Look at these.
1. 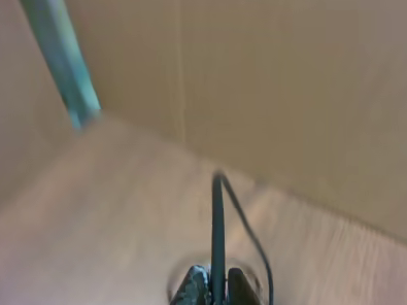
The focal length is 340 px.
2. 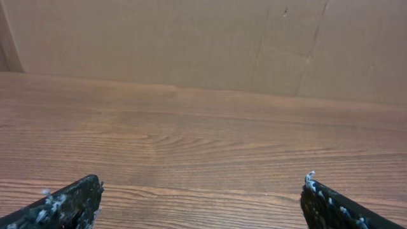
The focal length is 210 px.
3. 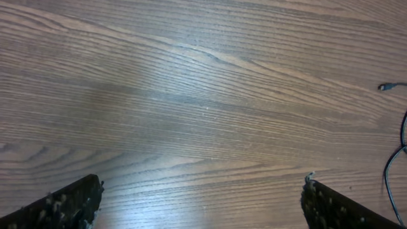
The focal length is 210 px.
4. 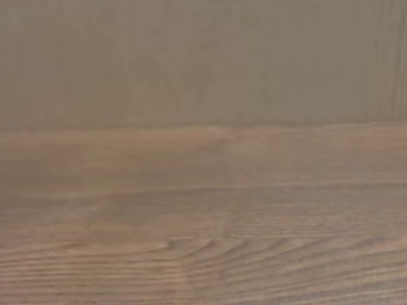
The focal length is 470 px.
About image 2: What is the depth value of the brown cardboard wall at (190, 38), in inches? 21.9
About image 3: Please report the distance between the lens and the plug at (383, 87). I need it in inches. 15.7
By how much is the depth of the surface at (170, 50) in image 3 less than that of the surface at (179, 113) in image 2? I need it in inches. 7.8
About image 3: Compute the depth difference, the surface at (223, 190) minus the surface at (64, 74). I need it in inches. 3.4
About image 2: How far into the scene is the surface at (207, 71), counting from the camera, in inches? 23.8
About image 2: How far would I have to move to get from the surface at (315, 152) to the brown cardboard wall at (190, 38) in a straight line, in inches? 16.0
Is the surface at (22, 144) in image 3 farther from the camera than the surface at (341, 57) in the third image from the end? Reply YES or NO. NO.
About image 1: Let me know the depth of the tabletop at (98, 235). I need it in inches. 22.8
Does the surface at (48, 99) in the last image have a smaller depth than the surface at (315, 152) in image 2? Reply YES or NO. NO.
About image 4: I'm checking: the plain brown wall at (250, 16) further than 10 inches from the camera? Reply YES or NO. YES.
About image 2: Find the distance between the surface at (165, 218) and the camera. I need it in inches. 10.1
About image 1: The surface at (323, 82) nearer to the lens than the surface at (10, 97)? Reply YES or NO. YES.
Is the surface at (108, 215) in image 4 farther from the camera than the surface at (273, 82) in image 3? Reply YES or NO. YES.
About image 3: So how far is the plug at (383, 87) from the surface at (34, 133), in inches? 23.0
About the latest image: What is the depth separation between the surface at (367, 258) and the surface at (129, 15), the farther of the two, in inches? 9.1
